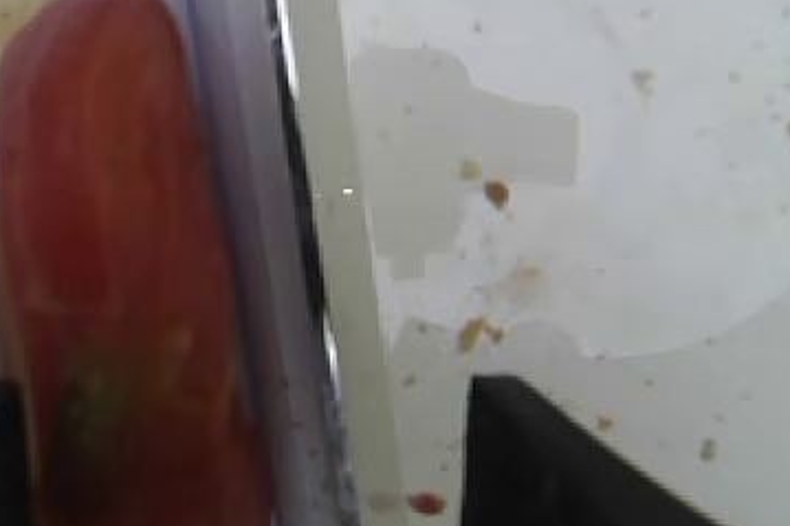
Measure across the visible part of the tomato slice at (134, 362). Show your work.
Actual span ≈ 2.6 cm
Opposite edges: (22, 380), (235, 347)
Span in pixels = sqrt((235 - 22)^2 + (380 - 347)^2) = 216 px
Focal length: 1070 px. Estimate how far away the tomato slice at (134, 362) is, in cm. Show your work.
Distance = focal length * actual span / span in pixels = 1070 * 2.6 / 216 = 12.9 cm
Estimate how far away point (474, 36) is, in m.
0.161
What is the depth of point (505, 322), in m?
0.173
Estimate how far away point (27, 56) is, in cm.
12.5
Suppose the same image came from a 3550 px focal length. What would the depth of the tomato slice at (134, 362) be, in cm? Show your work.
Distance = focal length * actual span / span in pixels = 3550 * 2.6 / 216 = 42.7 cm
